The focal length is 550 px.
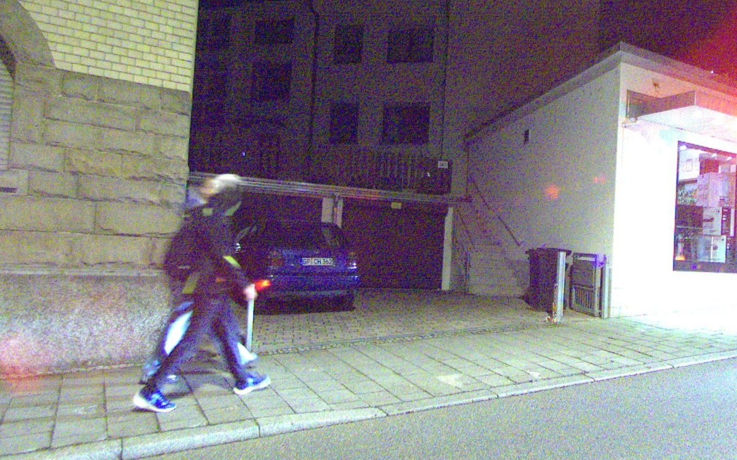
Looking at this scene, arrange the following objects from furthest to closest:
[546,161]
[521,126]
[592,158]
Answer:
1. [521,126]
2. [546,161]
3. [592,158]

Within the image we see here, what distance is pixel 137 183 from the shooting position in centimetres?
572

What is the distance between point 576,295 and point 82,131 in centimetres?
770

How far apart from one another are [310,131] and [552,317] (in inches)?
527

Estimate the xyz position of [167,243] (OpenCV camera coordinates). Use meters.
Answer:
(-1.48, 0.10, 4.32)

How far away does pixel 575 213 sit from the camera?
9655mm

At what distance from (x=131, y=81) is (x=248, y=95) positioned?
49.8ft

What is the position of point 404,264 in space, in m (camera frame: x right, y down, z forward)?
(0.92, 0.80, 13.47)

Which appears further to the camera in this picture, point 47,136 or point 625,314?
point 625,314

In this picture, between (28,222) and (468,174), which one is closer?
(28,222)

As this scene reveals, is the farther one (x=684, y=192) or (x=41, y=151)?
(x=684, y=192)

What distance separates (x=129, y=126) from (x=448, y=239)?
9.09m

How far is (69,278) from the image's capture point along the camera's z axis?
5507 mm

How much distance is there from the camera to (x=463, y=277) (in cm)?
1211

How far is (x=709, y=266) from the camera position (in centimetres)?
956

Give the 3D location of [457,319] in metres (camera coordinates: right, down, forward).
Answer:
(1.33, 1.26, 7.97)

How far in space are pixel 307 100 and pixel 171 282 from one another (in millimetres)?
16192

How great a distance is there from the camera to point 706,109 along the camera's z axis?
7.94 meters

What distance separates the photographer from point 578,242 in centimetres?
949

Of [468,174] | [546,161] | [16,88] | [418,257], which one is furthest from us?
[468,174]

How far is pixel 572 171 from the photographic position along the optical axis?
9.83 meters

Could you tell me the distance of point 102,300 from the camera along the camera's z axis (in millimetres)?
5575

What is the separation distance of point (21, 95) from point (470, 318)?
5.85 meters
